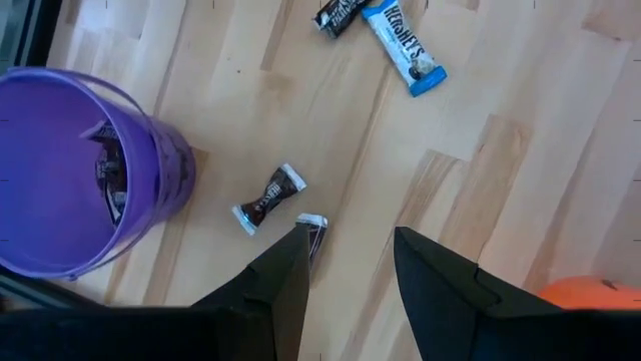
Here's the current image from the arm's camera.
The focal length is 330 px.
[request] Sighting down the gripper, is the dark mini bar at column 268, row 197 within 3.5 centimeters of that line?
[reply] no
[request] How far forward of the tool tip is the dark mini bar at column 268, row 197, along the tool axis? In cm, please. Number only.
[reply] 18.5
